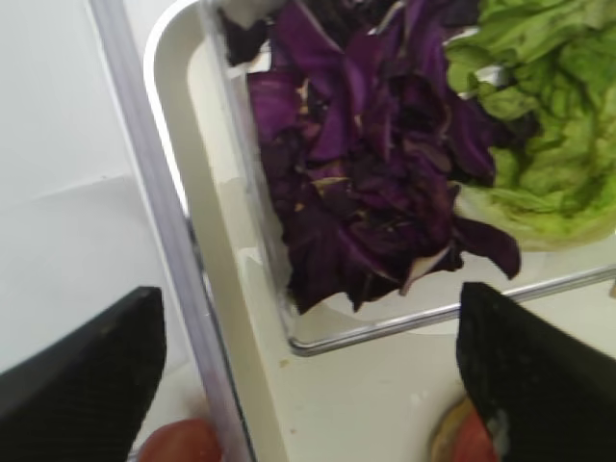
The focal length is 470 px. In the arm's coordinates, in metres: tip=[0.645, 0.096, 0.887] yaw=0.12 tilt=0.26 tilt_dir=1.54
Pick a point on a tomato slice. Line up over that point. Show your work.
Tomato slice: pixel (185, 440)
Where the gripper would land: (303, 254)
Offset right in the picture ≈ -0.050 m
Offset up in the picture ≈ -0.076 m
Picture right, in the arm's axes = (cos(yaw), sin(yaw)) = (cos(0.12), sin(0.12)) = (0.993, 0.120)
Picture up, in the arm's axes = (-sin(yaw), cos(yaw)) = (-0.120, 0.993)
Move = offset right × picture right + offset up × picture up = -0.050 × (0.993, 0.120) + (-0.076) × (-0.120, 0.993) = (-0.041, -0.081) m
Target = tip + move = (0.645, 0.096) + (-0.041, -0.081) = (0.604, 0.015) m
Distance to move = √((-0.041)² + (-0.081)²) = 0.091 m
Lined up before moving (within 0.02 m)? 0.091 ≥ 0.02, so no
